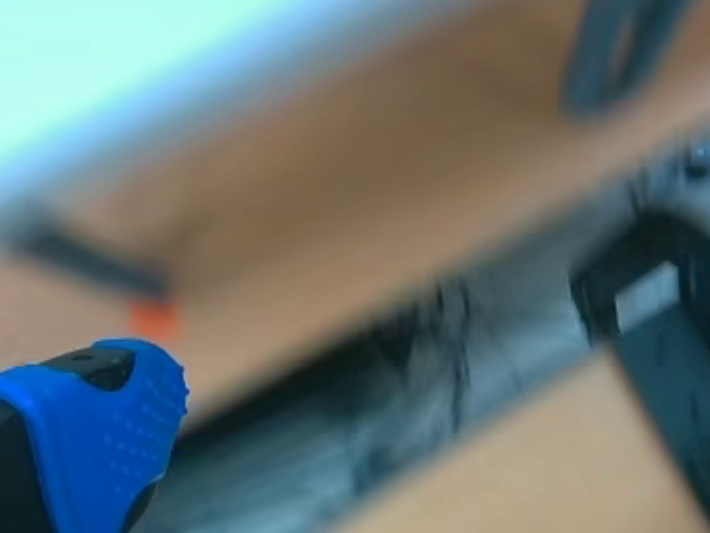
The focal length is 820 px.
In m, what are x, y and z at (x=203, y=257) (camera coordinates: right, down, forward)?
(-0.075, -0.004, 0.422)

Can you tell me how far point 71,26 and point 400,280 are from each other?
0.741 ft

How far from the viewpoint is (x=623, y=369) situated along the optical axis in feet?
1.234

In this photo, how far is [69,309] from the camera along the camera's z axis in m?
0.451

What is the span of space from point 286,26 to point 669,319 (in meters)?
0.252

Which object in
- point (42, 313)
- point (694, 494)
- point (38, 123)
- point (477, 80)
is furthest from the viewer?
point (42, 313)

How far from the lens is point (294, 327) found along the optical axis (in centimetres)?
42.2

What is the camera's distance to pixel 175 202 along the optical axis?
0.421m

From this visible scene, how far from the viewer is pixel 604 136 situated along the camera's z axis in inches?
15.34

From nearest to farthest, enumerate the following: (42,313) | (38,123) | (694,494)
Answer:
(38,123)
(694,494)
(42,313)

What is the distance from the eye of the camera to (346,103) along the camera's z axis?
1.348 feet

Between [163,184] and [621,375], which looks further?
[163,184]

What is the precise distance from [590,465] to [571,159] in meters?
0.147

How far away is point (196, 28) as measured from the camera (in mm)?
203

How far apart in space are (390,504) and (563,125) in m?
0.199

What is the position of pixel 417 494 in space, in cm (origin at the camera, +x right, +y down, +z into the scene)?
(3.0, 10.8, 37.9)

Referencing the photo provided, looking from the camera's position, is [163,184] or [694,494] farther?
[163,184]

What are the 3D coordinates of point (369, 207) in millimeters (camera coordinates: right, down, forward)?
(8, -28, 409)

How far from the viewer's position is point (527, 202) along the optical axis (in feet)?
1.296

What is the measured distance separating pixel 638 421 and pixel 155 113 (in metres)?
0.269

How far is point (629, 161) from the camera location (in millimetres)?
390

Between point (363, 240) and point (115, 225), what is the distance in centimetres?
12.4

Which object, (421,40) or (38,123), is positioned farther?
(421,40)
